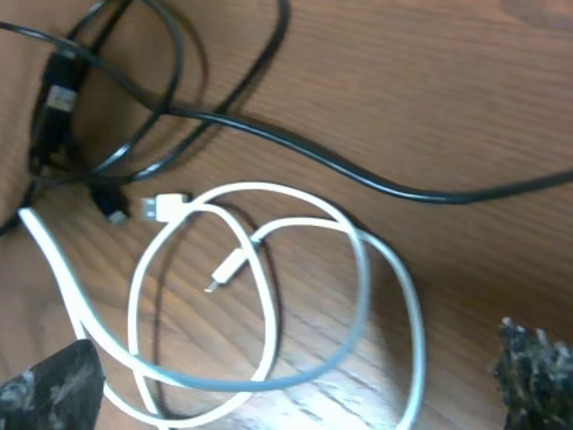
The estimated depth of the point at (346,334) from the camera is 172 mm.
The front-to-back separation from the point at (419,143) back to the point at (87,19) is 113 mm.
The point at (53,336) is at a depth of 235 mm.
